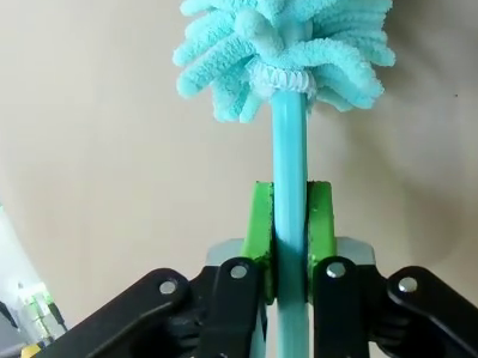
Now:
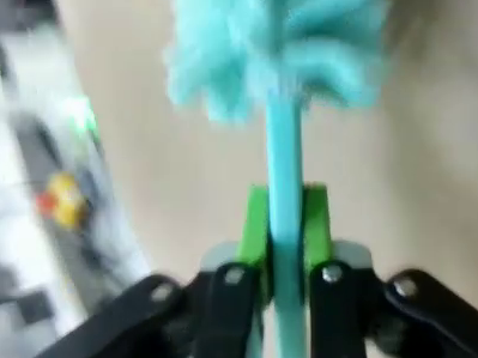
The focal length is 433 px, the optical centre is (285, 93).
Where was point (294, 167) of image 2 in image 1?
moved
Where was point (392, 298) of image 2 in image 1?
on the gripper
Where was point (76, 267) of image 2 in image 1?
out of view
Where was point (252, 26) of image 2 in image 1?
moved
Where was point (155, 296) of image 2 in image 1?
on the gripper
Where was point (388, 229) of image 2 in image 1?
out of view
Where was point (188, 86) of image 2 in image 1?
moved
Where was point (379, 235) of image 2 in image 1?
out of view
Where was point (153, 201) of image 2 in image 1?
out of view
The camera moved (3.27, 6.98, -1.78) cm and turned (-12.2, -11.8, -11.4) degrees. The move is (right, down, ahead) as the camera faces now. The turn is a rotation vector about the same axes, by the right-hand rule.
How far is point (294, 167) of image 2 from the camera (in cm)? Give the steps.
In image 1: it moved, so can't triangulate
Estimated depth ≈ 11.9 cm
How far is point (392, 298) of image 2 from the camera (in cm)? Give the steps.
In image 1: it moves with the camera, so can't triangulate
Estimated depth ≈ 8.8 cm
